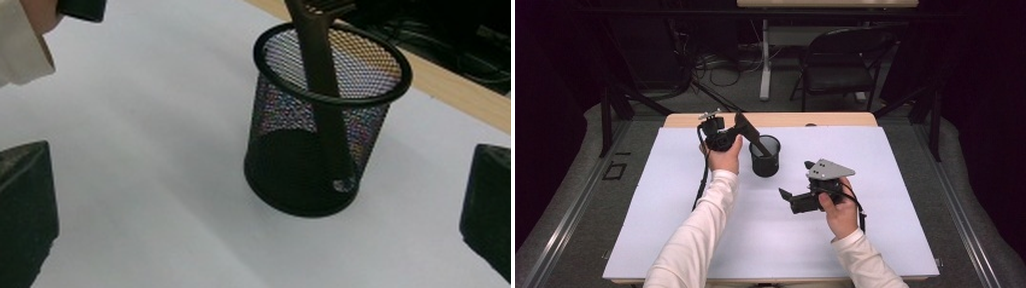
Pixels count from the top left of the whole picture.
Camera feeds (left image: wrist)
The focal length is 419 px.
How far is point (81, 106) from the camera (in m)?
0.35
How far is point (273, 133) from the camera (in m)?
0.24
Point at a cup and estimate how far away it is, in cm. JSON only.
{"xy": [321, 131], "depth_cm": 22.6}
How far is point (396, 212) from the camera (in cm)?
28.2
